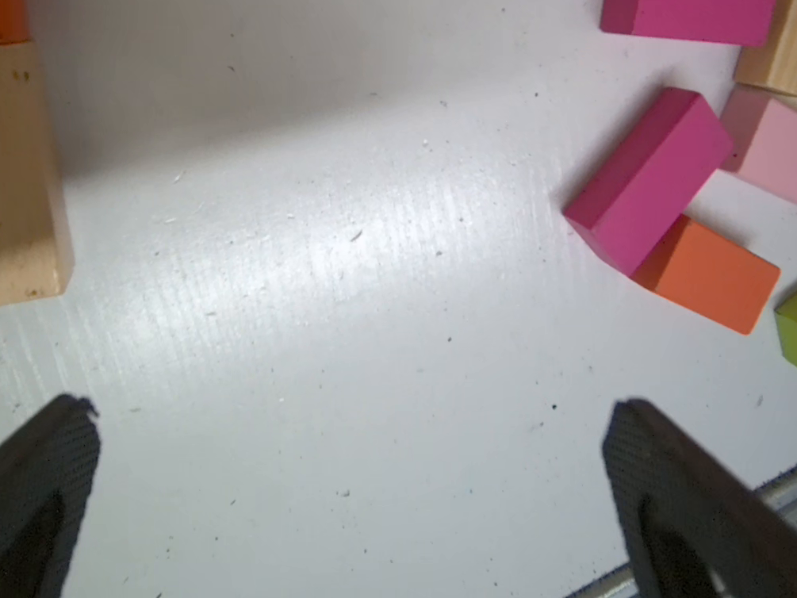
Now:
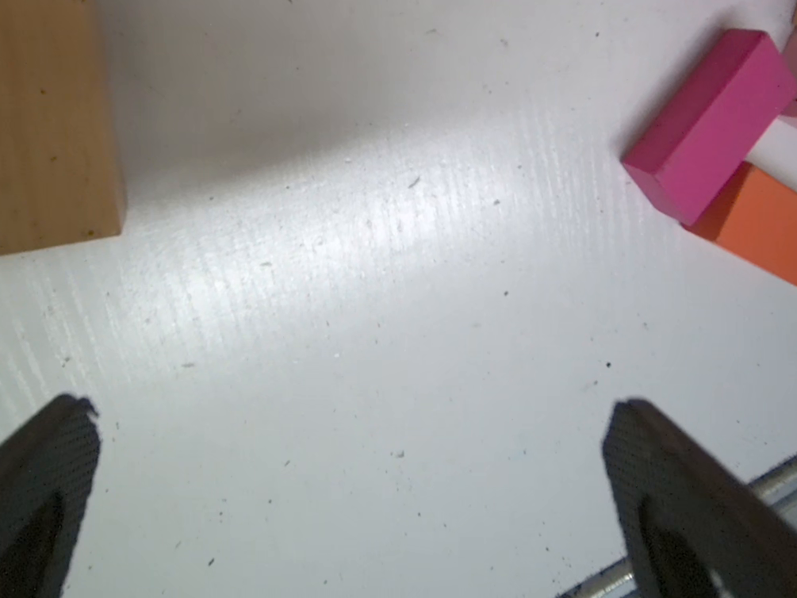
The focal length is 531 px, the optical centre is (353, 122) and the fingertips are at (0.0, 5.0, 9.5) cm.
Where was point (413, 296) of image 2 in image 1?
[357, 343]
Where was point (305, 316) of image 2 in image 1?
[250, 362]
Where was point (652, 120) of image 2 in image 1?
[592, 174]
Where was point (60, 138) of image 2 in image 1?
[4, 207]
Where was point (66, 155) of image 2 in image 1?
[10, 222]
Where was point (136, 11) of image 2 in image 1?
[82, 82]
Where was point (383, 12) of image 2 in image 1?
[324, 77]
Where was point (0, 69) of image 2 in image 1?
out of view
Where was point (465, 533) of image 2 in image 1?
[412, 569]
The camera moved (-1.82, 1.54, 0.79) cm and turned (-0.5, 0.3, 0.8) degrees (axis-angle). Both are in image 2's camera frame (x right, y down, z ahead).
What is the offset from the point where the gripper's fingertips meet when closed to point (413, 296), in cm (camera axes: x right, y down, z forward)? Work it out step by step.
Match in image 1: (357, 343)
Lens distortion: small
Corrected for the turn = (357, 343) rotated by (0.5, -0.3, -0.8) degrees = (357, 338)
Shift in x = 357 - 413 = -56 px
Pixels from centre = 357 - 353 = 4 px
Depth = (focal length * move right - pixels from centre * move ahead) / shift = (531 * (-1.82) - 4 * 0.79) / (-56) = (-966.42 - 3.16) / (-56) = -969.58 / (-56) = 17.3 cm
Right of the camera ~ 2.0 cm
Down from the camera ~ 5.3 cm
Offset = (right, down, depth) - fingertips = (2.0, 5.3, 17.3) - (0.0, 5.0, 9.5) = (2.0, 0.3, 7.8) cm
If I closed now, would that point be between the fingertips? no
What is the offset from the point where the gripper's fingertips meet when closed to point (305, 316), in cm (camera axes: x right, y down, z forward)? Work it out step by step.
Match in image 1: (250, 362)
Lens distortion: small
Corrected for the turn = (250, 362) rotated by (0.5, -0.3, -0.8) degrees = (251, 358)
Shift in x = 251 - 305 = -54 px
Pixels from centre = 251 - 353 = -102 px
Depth = (focal length * move right - pixels from centre * move ahead) / shift = (531 * (-1.82) - (-102) * 0.79) / (-54) = (-966.42 - (-80.58)) / (-54) = -885.84 / (-54) = 16.4 cm
Right of the camera ~ -1.5 cm
Down from the camera ~ 5.6 cm
Offset = (right, down, depth) - fingertips = (-1.5, 5.6, 16.4) - (0.0, 5.0, 9.5) = (-1.5, 0.6, 6.9) cm
If I closed now, would that point be between the fingertips? no
